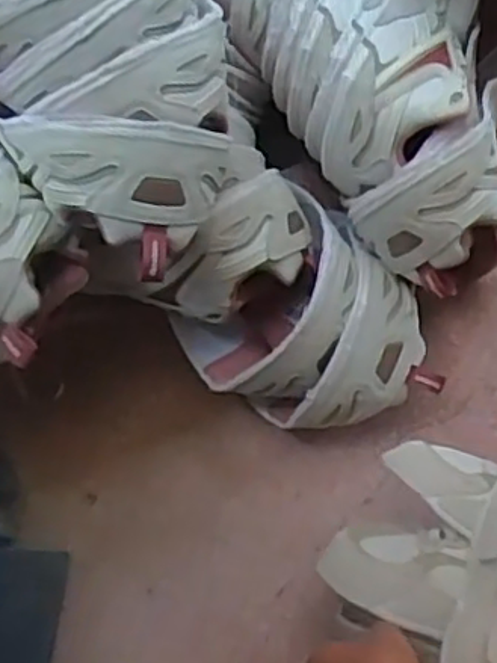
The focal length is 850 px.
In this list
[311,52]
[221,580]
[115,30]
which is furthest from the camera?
[221,580]

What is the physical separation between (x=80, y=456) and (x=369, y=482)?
24.3 centimetres

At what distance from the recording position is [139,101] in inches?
21.55

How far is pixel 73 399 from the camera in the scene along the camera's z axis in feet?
2.449

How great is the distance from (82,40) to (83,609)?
437 millimetres

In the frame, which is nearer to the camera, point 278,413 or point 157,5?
point 157,5

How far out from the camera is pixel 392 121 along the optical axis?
599 millimetres

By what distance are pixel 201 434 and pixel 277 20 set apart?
13.58 inches

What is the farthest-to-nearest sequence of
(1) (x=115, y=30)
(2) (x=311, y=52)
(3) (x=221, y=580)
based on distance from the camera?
(3) (x=221, y=580)
(2) (x=311, y=52)
(1) (x=115, y=30)

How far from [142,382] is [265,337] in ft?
0.393

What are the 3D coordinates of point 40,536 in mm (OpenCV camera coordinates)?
(-169, 166, 712)

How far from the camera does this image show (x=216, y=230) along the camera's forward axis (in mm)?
609

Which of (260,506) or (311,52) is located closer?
(311,52)

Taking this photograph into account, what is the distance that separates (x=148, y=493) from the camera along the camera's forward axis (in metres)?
0.718

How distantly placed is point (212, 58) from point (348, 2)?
14.5 cm

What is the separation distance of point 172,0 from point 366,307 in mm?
262

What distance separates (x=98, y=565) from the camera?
70.3 centimetres

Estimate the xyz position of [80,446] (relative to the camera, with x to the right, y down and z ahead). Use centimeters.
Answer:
(-14.2, 9.7, 73.7)

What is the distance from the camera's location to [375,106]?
0.604 meters

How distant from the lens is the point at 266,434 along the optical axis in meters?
0.719

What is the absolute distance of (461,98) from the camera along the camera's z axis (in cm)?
60.2

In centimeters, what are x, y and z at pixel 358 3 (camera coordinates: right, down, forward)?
(8.6, -25.5, 64.5)
